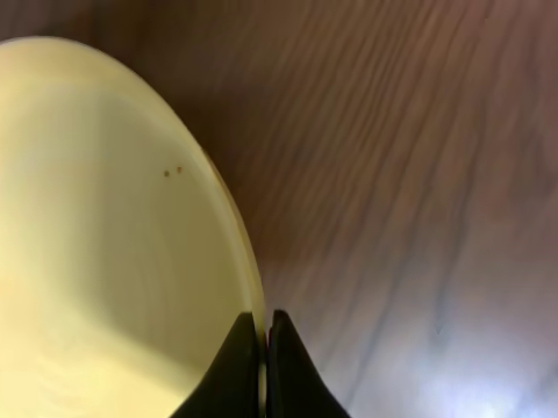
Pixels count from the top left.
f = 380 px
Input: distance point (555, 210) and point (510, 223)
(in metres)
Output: 0.016
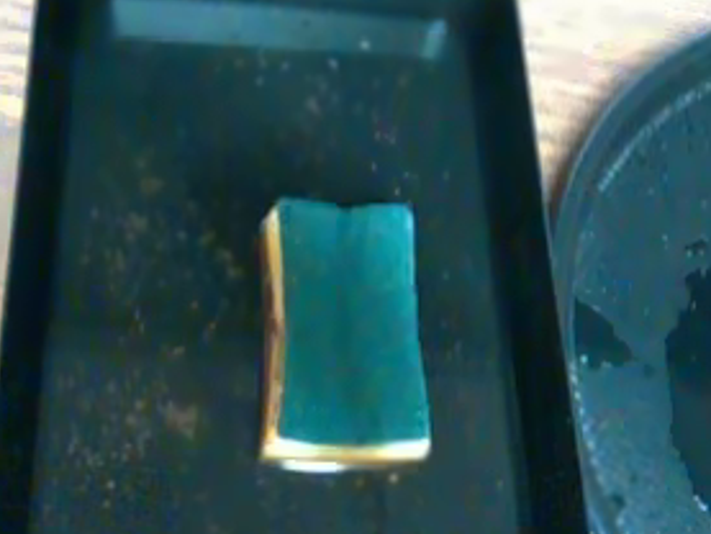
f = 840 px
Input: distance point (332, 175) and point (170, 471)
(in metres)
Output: 0.135
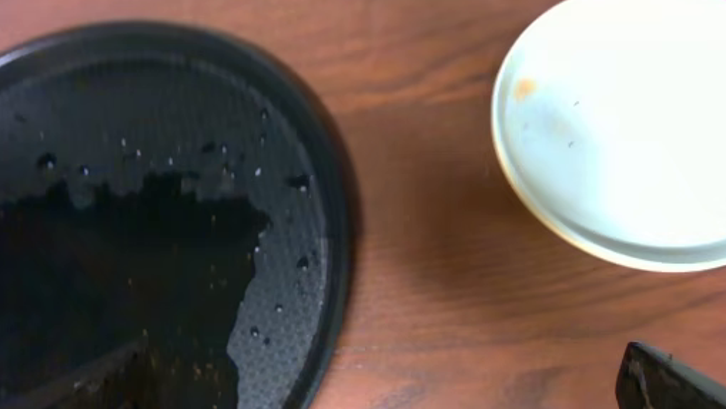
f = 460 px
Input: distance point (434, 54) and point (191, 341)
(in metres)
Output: 0.245
